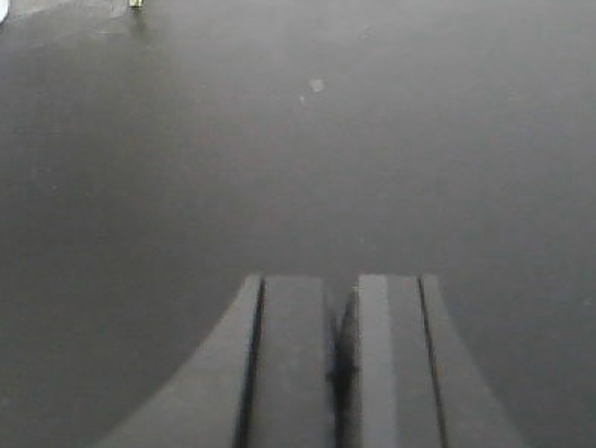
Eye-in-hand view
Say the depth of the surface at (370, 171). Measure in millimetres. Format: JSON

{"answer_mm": 360}

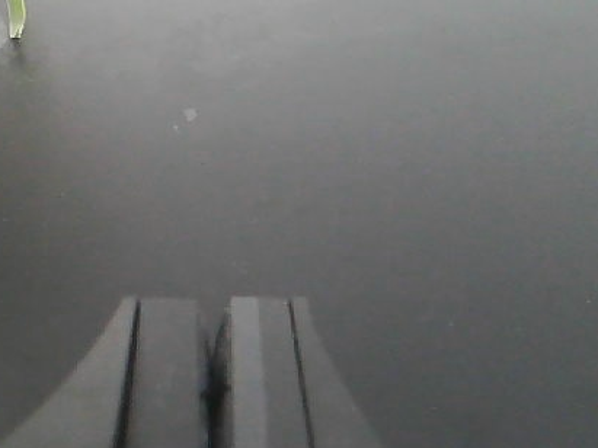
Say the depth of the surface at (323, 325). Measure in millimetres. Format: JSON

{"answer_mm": 295}

